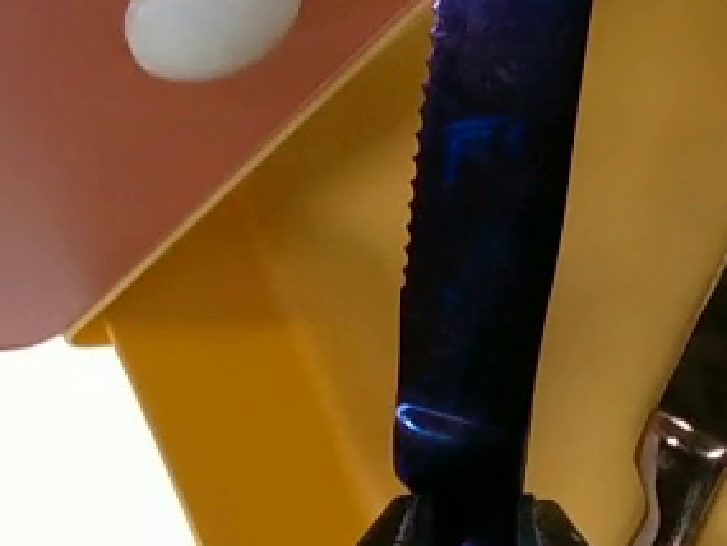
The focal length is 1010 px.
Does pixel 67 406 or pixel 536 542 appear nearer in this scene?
pixel 536 542

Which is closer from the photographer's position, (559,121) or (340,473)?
(559,121)

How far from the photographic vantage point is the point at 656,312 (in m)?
0.206

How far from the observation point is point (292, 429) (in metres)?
0.234

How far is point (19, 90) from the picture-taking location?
0.126 meters

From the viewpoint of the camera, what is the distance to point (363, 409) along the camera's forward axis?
0.807 feet

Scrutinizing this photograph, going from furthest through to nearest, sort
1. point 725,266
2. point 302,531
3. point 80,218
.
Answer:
point 302,531 > point 725,266 > point 80,218

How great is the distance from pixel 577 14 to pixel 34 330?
12.2 centimetres

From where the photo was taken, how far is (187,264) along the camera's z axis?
0.235m

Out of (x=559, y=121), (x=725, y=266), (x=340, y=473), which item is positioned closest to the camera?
(x=559, y=121)

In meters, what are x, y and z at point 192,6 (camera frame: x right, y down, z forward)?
(-0.019, -0.030, 0.121)

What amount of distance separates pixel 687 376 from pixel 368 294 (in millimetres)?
82

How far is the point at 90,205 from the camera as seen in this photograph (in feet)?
0.515

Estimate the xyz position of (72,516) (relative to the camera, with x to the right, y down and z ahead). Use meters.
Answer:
(-0.091, 0.077, 0.320)

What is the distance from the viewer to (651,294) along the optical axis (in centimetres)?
20.6

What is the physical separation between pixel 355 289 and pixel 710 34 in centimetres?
10.0

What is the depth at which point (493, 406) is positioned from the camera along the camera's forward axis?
12.3 cm

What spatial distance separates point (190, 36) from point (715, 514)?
140 millimetres

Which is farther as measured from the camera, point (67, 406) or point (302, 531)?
point (67, 406)

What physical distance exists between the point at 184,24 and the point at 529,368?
5.7cm

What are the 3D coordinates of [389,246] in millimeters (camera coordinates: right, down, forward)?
(7, -6, 242)

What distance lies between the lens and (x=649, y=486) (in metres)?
0.201

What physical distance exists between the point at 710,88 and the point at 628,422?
7.0 centimetres
